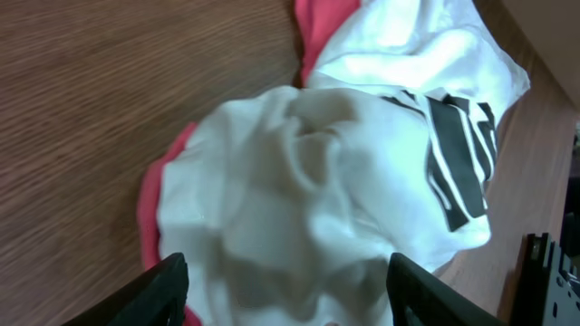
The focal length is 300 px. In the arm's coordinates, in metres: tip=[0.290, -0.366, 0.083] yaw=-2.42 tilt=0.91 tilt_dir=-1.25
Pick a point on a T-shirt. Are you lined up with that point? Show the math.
T-shirt: at (299, 182)
Spot straight below the gripper: (273, 268)
Gap right in the picture: about 0.005 m
Gap up in the picture: about 0.029 m
Picture right, in the arm's axes = (cos(yaw), sin(yaw)) = (cos(-2.42), sin(-2.42)) = (-0.751, -0.661)
Picture up, in the arm's axes = (-sin(yaw), cos(yaw)) = (0.661, -0.751)
Move = gap right * picture right + gap up * picture up = 0.005 * (-0.751, -0.661) + 0.029 * (0.661, -0.751) = (0.015, -0.025) m
Goal = tip + move = (0.290, -0.366) + (0.015, -0.025) = (0.305, -0.391) m
Length of the move = sqrt(0.015^2 + (-0.025)^2) = 0.029 m
Lined up (within 0.02 m)? 0.029 >= 0.02, so no
